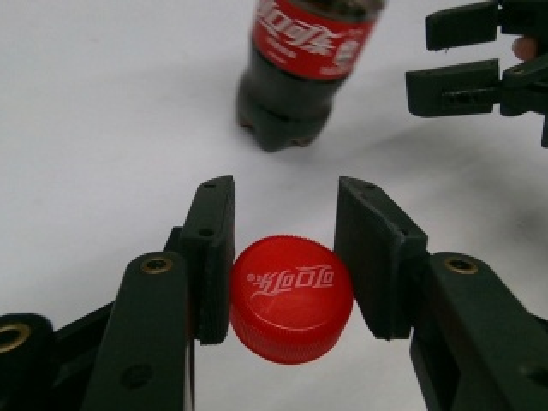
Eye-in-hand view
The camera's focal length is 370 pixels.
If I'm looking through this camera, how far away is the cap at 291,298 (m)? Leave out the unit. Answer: 0.088
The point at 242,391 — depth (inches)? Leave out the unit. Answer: 6.6
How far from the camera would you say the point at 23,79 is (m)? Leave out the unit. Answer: 0.228
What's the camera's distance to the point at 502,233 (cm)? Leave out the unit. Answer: 26.3
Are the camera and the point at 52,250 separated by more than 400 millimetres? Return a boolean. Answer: False
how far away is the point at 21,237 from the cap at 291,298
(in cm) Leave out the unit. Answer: 15.7
